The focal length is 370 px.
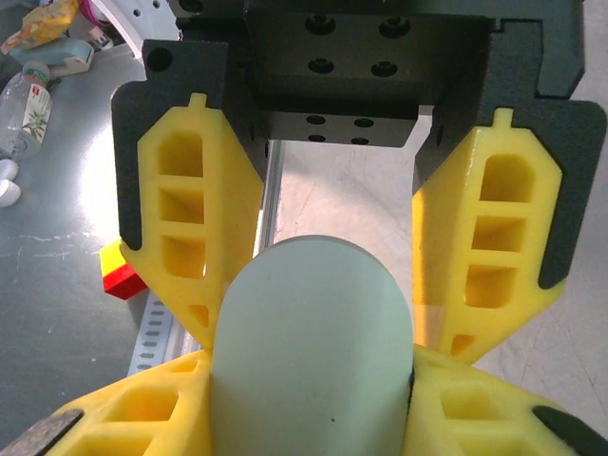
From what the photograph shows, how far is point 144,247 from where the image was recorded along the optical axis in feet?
0.286

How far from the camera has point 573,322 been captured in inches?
10.80

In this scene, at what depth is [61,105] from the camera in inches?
26.60

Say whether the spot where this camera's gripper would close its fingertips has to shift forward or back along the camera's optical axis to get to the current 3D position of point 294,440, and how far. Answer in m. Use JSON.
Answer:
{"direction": "back", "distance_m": 0.022}

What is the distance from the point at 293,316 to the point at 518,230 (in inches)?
2.06

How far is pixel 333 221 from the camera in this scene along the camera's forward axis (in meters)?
0.380

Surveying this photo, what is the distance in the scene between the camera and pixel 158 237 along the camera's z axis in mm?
87

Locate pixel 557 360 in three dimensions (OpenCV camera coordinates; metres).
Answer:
(0.186, 0.095, 0.267)

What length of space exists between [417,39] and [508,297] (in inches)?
2.43

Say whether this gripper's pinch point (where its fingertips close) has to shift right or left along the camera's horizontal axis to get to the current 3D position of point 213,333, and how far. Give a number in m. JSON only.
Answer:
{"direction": "left", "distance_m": 0.023}

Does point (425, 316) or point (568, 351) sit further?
point (568, 351)

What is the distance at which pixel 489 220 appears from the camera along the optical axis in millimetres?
81

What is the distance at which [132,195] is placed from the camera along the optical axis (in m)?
0.085

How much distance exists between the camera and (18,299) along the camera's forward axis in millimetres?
481

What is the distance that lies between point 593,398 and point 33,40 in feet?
2.892

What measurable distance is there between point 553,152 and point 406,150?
0.326 m

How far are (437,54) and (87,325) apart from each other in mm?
462

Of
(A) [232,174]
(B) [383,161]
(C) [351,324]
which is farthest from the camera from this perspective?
(B) [383,161]

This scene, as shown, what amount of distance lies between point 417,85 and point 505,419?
83 mm

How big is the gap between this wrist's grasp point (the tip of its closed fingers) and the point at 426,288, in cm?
3.8

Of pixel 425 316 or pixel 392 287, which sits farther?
pixel 425 316

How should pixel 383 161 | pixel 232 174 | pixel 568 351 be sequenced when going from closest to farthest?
1. pixel 232 174
2. pixel 568 351
3. pixel 383 161

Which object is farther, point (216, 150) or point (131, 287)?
point (131, 287)

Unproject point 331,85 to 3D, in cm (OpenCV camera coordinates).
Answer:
(0.9, -4.2, 10.8)

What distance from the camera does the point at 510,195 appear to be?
0.084m

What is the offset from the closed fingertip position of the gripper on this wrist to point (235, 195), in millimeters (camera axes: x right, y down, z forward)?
(-18, -44, 4)

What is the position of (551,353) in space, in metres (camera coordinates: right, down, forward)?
(0.184, 0.091, 0.270)
